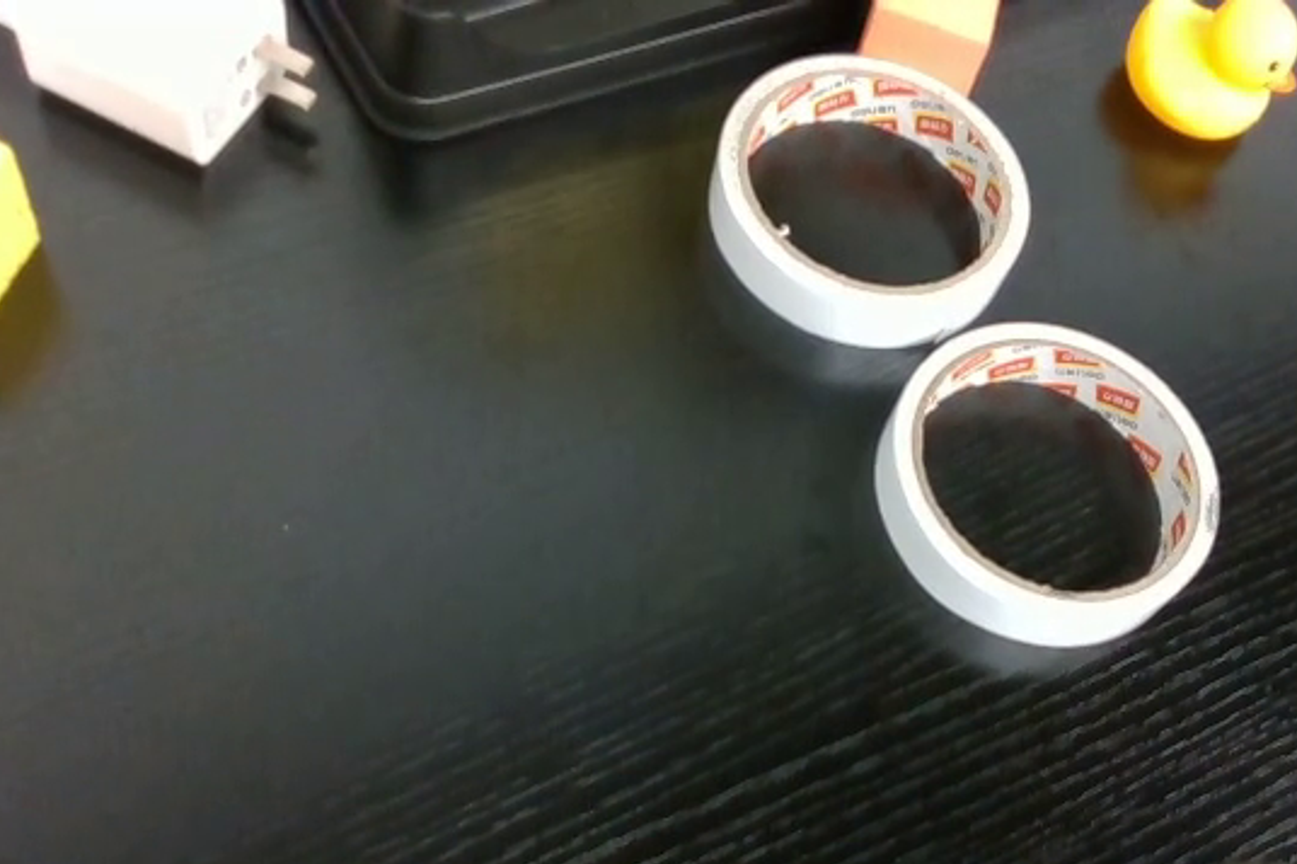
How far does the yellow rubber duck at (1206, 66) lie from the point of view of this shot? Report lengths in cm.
48cm
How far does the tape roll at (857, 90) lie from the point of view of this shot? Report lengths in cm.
46cm
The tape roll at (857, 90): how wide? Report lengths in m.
0.09m
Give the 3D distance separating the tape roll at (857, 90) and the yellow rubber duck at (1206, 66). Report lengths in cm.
12cm
